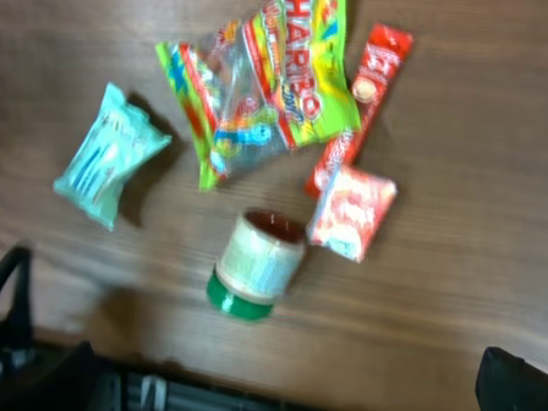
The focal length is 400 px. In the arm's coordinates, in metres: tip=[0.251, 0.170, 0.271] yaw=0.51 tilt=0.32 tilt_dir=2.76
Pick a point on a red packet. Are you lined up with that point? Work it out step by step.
Red packet: at (359, 195)
Spot straight below the gripper: (348, 206)
Gap right in the picture ≈ 0.009 m
Gap up in the picture ≈ 0.011 m
Picture right, in the arm's axes = (cos(yaw), sin(yaw)) = (cos(0.51), sin(0.51)) = (0.873, 0.488)
Picture up, in the arm's axes = (-sin(yaw), cos(yaw)) = (-0.488, 0.873)
Move = gap right · picture right + gap up · picture up = 0.009 · (0.873, 0.488) + 0.011 · (-0.488, 0.873) = (0.002, 0.014) m
New position = tip + move = (0.251, 0.170) + (0.002, 0.014) = (0.253, 0.184) m
Distance to move = √(0.002² + 0.014²) = 0.014 m
Lined up (within 0.02 m)? 0.014 < 0.02, so yes
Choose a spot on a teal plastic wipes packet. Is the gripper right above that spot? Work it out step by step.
Teal plastic wipes packet: at (122, 142)
Spot straight below the gripper: (348, 206)
Gap right in the picture ≈ -0.210 m
Gap up in the picture ≈ 0.055 m
Picture right, in the arm's axes = (cos(yaw), sin(yaw)) = (cos(0.51), sin(0.51)) = (0.873, 0.488)
Picture up, in the arm's axes = (-sin(yaw), cos(yaw)) = (-0.488, 0.873)
Move = gap right · picture right + gap up · picture up = -0.210 · (0.873, 0.488) + 0.055 · (-0.488, 0.873) = (-0.210, -0.054) m
New position = tip + move = (0.251, 0.170) + (-0.210, -0.054) = (0.041, 0.116) m
Distance to move = √((-0.210)² + (-0.054)²) = 0.217 m
Lined up (within 0.02 m)? 0.217 ≥ 0.02, so no
